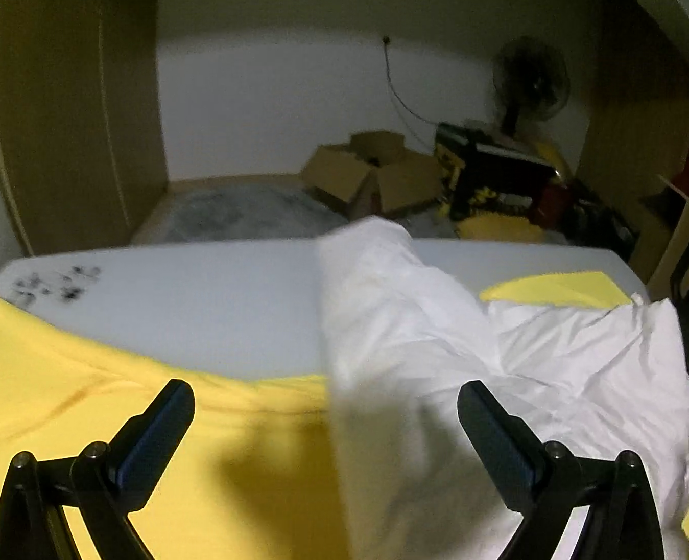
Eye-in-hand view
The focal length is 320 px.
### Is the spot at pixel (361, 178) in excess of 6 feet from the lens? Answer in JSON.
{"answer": false}

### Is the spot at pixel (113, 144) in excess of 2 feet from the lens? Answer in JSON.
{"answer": true}

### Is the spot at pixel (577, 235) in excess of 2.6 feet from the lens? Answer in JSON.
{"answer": true}

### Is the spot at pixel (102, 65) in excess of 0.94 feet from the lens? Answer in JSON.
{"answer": true}

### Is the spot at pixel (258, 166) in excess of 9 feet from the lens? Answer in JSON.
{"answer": false}

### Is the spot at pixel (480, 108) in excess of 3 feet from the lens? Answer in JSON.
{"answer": true}

